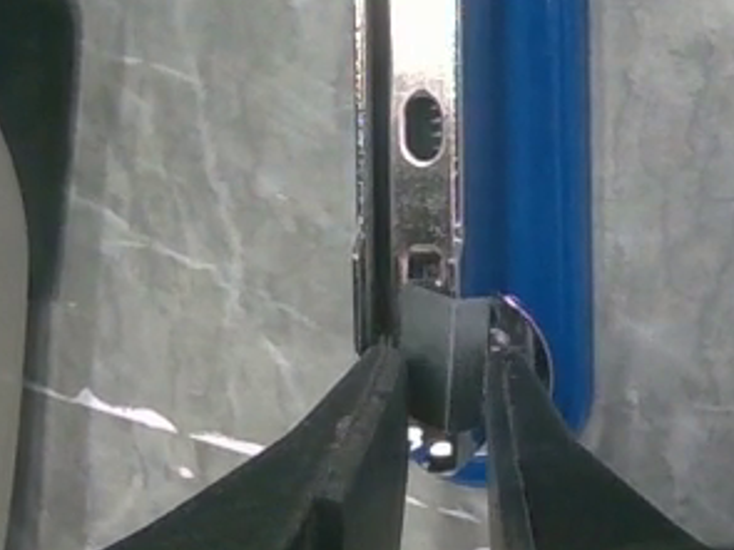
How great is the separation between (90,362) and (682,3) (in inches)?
5.14

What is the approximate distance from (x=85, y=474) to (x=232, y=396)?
40mm

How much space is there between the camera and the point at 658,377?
17.1 cm

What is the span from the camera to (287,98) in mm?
189

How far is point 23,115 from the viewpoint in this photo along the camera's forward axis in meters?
0.198

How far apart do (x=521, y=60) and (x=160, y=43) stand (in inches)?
2.79

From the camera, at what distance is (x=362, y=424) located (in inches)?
4.45

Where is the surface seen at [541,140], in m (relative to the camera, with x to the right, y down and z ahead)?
(0.027, -0.020, 0.162)

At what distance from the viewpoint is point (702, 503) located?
0.565ft

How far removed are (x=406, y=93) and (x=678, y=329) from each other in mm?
58

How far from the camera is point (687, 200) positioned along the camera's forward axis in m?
0.164

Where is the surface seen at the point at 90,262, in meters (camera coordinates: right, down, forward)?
(-0.052, -0.003, 0.213)

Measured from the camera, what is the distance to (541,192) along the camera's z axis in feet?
0.534

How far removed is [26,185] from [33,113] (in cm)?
1.3

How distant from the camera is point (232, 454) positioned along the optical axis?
20.8 centimetres

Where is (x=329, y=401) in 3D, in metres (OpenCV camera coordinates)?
(-0.004, 0.014, 0.122)

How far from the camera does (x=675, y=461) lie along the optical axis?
0.173 m
